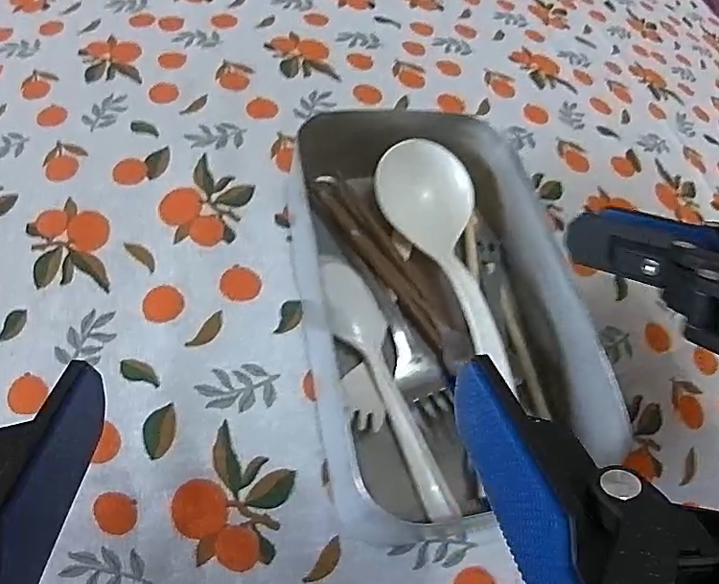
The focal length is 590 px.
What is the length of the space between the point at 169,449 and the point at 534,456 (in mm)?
191

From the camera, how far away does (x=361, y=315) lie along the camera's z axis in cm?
28.6

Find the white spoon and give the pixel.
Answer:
(428, 206)

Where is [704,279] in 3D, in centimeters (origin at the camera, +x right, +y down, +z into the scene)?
(9.6, 0.0, 14.4)

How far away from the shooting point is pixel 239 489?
0.24 meters

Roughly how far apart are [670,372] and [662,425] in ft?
0.12

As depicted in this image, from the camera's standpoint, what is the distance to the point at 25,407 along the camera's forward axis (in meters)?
0.24

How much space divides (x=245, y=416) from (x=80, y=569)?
0.10 m

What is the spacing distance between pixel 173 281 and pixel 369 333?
103mm

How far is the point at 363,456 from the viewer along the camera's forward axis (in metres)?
0.26

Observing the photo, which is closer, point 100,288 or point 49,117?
point 100,288

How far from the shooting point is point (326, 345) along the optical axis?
0.782 ft

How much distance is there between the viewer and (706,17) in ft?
2.13

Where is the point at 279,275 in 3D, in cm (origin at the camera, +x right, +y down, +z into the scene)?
(-4.2, -0.8, 30.6)

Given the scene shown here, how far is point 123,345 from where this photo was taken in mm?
267

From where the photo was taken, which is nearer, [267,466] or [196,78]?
[267,466]

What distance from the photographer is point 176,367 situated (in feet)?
0.88

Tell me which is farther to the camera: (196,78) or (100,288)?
(196,78)
